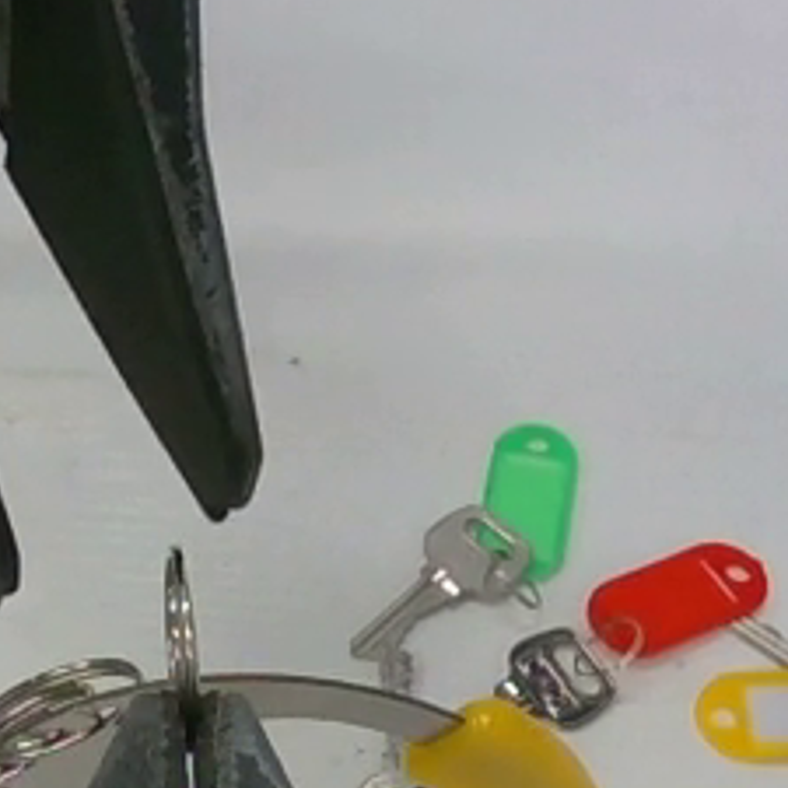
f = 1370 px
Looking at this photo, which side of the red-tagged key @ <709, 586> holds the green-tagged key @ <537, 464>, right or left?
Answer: left
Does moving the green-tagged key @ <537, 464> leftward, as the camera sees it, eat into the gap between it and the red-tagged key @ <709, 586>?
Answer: no
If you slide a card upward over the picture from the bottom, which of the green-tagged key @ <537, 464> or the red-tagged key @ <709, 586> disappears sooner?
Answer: the red-tagged key
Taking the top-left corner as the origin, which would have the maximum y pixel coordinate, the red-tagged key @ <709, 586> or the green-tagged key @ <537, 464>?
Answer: the red-tagged key
